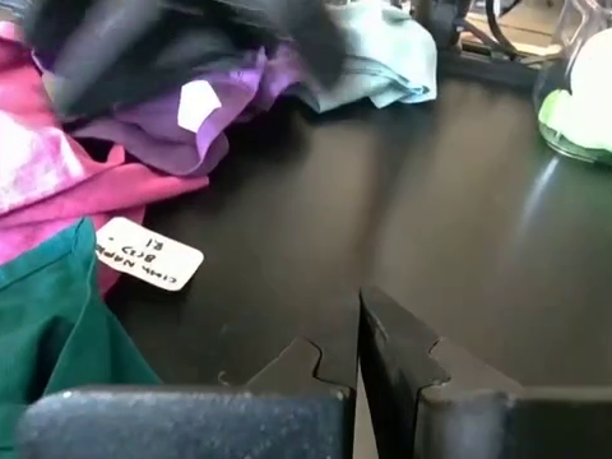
Comparing the spot at (435,162) and the spot at (476,24), the smaller distance from the camera belongs to the spot at (435,162).
Of the spot at (429,46) and the spot at (420,273), the one in front from the camera's view is the spot at (420,273).
Of the spot at (260,399) and the spot at (175,163), the one in front from the camera's view is the spot at (260,399).
The direct distance between the spot at (429,46) and the spot at (420,273) works out to 25.7 cm.
The spot at (494,398) has a depth from the camera of 4.0 cm.
The spot at (260,399) and the spot at (175,163) are 23.2 cm apart.
